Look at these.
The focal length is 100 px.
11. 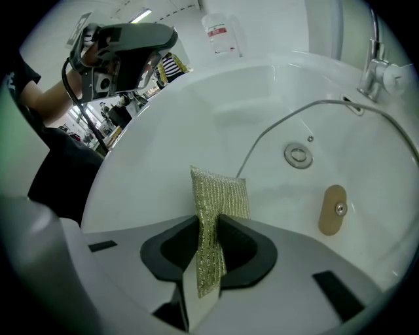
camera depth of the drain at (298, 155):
17.2 cm.
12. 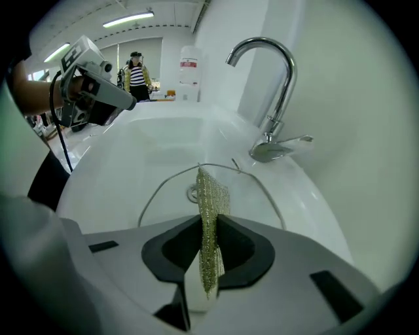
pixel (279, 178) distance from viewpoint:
20.7 cm.
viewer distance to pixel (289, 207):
16.3 cm.
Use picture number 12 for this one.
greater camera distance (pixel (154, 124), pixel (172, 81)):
Pixel (172, 81).
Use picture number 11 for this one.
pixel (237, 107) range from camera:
30.1 cm.
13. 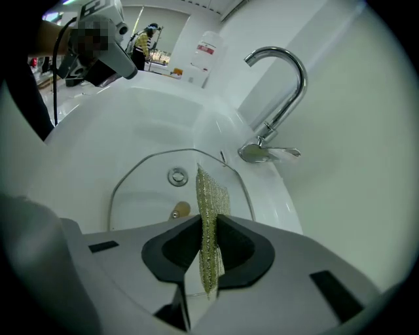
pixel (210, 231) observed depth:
9.1 cm.
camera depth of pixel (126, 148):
26.0 cm.
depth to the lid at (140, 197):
22.0 cm.
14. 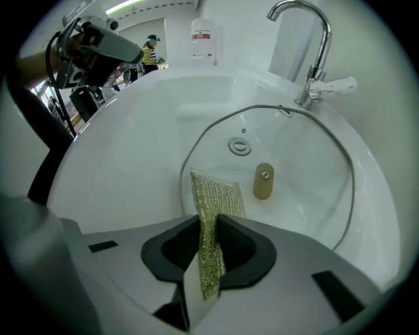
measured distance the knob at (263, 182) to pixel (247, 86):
35.4 cm.
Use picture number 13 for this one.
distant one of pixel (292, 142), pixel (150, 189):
Pixel (292, 142).
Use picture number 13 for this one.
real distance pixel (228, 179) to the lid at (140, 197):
22.8 cm.
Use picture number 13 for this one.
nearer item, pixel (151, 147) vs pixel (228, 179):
Pixel (228, 179).
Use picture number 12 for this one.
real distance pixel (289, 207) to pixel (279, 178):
7.2 cm.
